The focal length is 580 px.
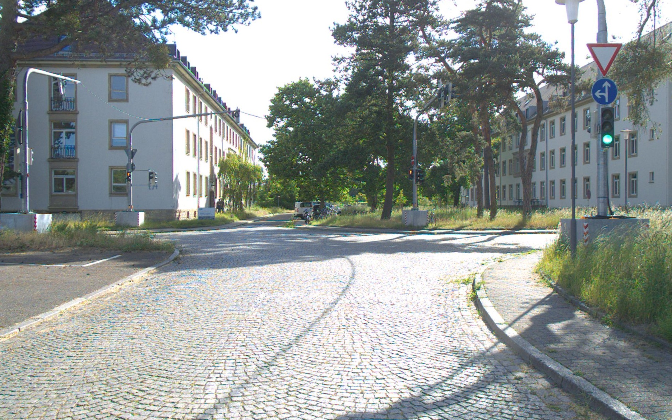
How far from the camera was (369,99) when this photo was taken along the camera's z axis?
41827 millimetres

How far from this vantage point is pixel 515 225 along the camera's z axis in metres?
33.8

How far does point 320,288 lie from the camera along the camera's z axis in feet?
34.8

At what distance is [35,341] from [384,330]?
163 inches

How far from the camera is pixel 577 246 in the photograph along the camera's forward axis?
11.5m

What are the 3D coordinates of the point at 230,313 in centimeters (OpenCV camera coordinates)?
(-151, 141, 834)

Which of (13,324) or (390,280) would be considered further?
(390,280)

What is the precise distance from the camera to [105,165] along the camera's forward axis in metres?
45.3

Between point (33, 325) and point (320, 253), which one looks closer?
point (33, 325)

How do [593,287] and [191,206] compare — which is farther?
[191,206]

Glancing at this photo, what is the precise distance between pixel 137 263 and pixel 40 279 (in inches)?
134

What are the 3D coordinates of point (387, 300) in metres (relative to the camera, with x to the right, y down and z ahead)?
(0.84, 1.40, 9.46)

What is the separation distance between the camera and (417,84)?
35938 mm

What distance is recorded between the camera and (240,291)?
1029cm

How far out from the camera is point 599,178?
59023 mm

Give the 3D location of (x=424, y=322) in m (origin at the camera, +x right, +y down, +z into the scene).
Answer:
(1.18, 1.44, 7.77)

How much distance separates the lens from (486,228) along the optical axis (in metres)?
33.3

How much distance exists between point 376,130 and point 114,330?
33059mm

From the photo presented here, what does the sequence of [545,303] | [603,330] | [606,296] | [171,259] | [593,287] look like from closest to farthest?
[603,330] < [606,296] < [593,287] < [545,303] < [171,259]

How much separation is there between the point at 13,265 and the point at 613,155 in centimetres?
5482

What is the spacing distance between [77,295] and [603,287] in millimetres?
8573

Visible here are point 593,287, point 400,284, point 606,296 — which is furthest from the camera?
point 400,284

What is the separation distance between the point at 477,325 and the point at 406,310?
1.21m
